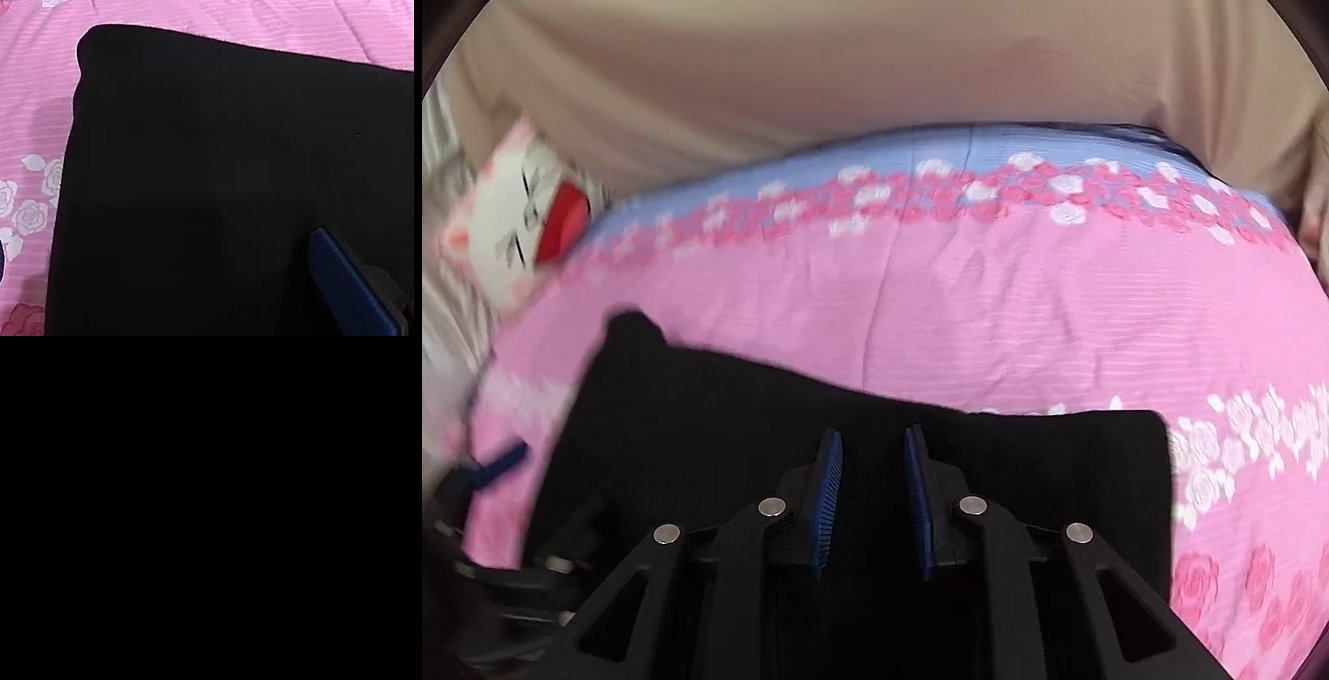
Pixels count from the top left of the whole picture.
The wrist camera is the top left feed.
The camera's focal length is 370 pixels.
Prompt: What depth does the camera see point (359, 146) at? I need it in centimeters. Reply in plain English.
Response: The range from the camera to point (359, 146) is 13.9 centimeters.

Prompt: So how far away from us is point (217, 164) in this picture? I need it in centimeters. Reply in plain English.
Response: The depth of point (217, 164) is 13.3 centimeters.

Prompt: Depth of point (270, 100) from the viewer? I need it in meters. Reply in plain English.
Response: The range from the camera to point (270, 100) is 0.148 meters.

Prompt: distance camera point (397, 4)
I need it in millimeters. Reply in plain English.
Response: Along the camera's viewing axis, point (397, 4) is 268 millimeters out.

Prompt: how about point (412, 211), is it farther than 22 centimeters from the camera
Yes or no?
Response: no

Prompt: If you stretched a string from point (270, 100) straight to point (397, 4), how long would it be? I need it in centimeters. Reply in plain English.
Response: Between point (270, 100) and point (397, 4), the distance is 21.4 centimeters.

